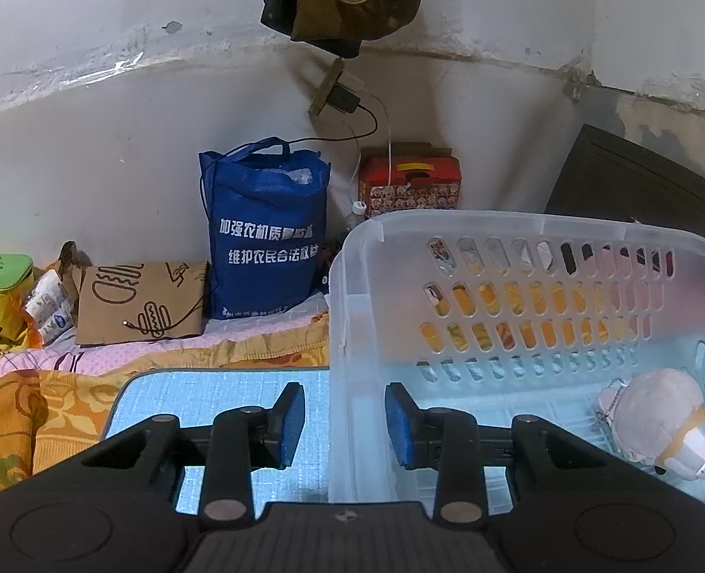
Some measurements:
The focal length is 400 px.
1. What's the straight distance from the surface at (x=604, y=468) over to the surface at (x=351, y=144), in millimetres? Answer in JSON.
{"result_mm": 911}
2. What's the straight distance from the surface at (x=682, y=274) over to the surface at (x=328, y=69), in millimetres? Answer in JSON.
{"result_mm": 782}
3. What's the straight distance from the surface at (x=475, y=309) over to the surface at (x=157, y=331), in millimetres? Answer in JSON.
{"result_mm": 729}
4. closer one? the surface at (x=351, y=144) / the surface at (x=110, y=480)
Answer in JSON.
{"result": "surface at (x=110, y=480)"}
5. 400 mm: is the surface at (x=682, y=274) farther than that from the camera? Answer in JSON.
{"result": false}
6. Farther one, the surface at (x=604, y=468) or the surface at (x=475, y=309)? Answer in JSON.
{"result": "surface at (x=475, y=309)"}
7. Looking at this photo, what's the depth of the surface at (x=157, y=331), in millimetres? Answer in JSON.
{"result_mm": 762}
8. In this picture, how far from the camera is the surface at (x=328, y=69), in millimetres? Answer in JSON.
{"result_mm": 779}
